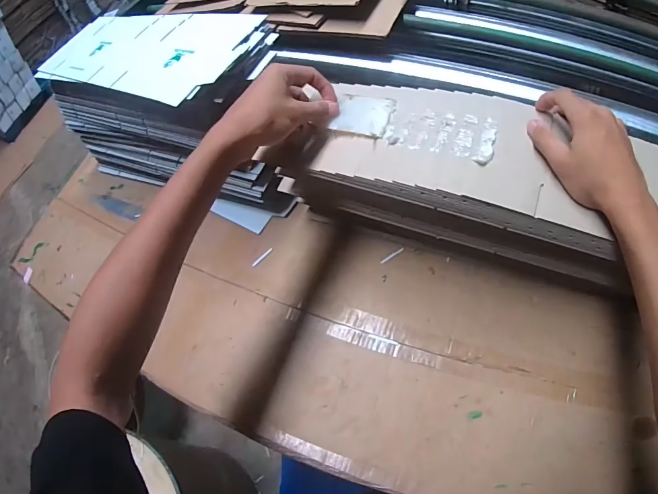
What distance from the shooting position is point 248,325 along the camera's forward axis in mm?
549

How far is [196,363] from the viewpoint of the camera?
53.7 centimetres

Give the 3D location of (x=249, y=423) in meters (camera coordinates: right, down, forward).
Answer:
(-0.107, 0.222, 0.486)

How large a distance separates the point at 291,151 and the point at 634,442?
0.553m

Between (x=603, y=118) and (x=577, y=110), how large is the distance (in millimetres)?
26

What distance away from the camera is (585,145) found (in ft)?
1.008

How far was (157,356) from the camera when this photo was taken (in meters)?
0.555

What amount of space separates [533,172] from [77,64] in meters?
0.692

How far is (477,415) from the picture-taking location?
436mm

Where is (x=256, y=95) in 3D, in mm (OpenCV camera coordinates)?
(-74, -144, 379)

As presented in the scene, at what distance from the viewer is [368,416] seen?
467mm

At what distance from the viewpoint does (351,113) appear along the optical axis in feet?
1.450

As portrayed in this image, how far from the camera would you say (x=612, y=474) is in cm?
35.8

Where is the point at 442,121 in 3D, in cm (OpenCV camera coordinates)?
(11.8, -13.2, 41.1)

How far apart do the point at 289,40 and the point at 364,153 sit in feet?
1.311

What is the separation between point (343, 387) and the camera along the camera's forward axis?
1.602 ft
